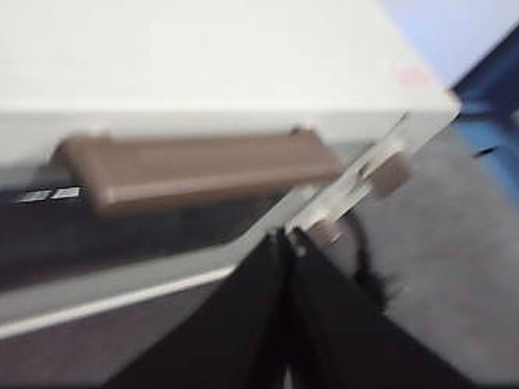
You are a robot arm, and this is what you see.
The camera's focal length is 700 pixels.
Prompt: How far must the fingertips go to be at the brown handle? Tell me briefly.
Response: The gap from the gripper tips to the brown handle is around 13.6 centimetres.

